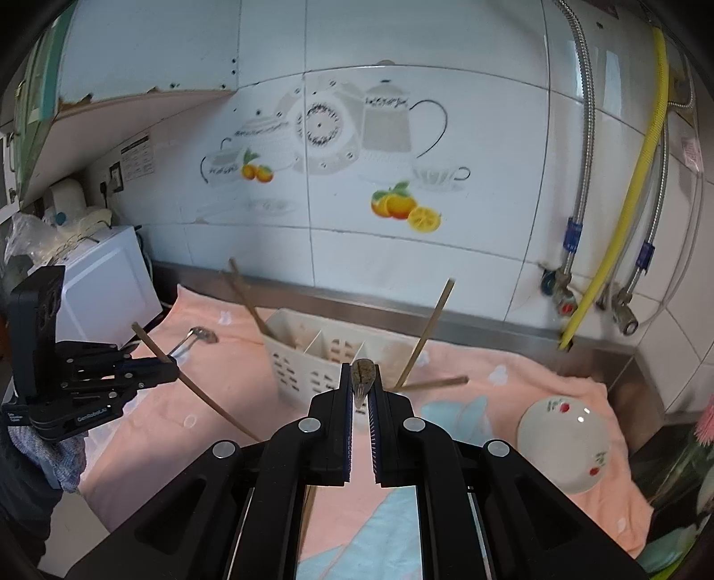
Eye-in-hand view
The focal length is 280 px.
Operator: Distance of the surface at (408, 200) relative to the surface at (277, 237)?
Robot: 232 millimetres
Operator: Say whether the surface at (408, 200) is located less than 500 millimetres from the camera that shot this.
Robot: yes
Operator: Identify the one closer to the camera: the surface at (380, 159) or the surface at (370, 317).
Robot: the surface at (380, 159)
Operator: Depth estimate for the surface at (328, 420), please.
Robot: 80 millimetres
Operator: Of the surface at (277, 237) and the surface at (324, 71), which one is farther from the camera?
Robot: the surface at (277, 237)
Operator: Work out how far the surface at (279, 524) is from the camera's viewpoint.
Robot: 40 millimetres
